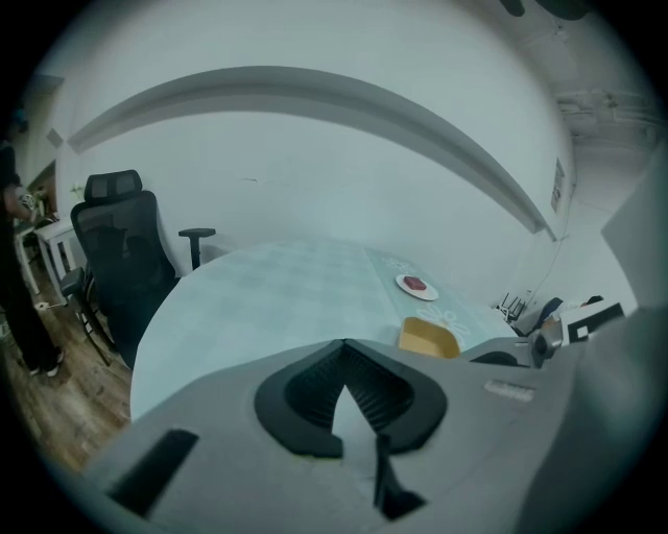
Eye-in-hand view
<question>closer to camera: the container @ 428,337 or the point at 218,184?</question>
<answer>the container @ 428,337</answer>
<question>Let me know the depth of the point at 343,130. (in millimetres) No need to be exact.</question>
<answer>629 millimeters</answer>
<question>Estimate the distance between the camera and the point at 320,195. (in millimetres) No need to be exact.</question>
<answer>752 millimeters</answer>
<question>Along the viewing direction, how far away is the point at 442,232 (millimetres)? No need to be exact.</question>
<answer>913 millimeters</answer>
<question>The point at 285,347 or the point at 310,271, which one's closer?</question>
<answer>the point at 285,347</answer>
